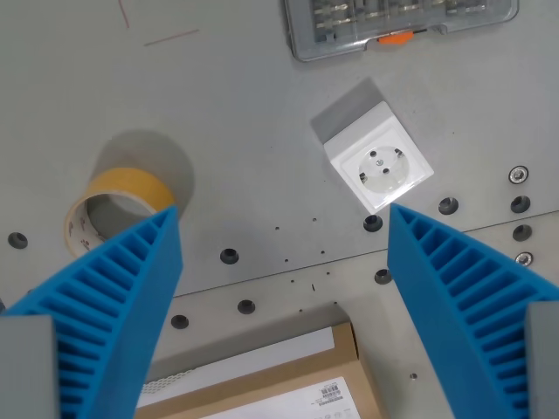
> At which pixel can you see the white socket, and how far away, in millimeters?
380,169, 440 millimetres
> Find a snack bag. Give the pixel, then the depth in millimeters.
No snack bag in view, so I can't say.
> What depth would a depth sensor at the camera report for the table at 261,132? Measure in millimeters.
457 millimetres or so.
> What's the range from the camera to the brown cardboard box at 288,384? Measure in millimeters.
The brown cardboard box at 288,384 sits about 500 millimetres away.
